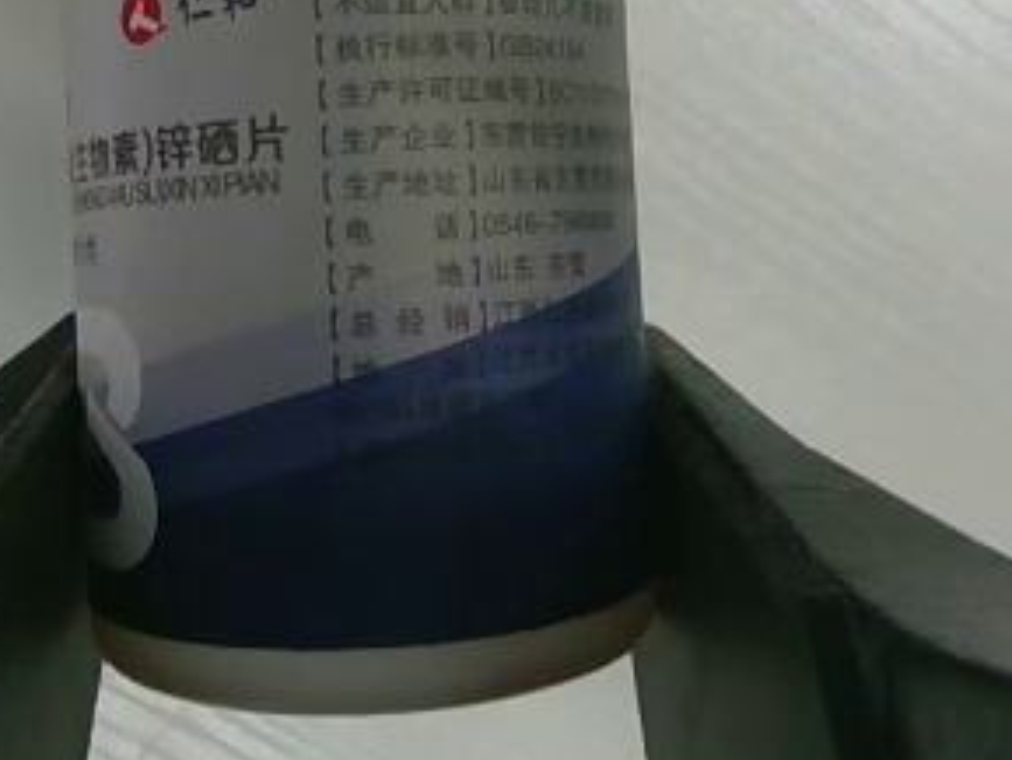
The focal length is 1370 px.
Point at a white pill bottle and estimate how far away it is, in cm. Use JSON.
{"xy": [351, 173], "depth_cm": 10.0}
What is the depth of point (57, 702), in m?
0.115
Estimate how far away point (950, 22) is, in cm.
20.3
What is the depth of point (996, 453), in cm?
20.9
